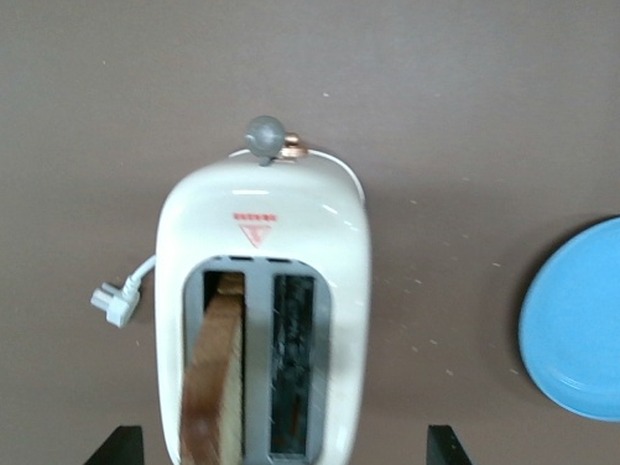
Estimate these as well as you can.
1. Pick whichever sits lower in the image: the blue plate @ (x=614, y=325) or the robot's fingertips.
The robot's fingertips are lower in the image.
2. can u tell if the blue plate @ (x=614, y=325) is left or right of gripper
The side of the gripper that the blue plate is on is the right.
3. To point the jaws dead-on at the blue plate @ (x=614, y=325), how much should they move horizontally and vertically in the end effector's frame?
Aligning the claw with the blue plate @ (x=614, y=325) in the gripper's own frame takes 11.3 inches right and 1.2 inches down.
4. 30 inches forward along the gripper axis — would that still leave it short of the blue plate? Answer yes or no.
No
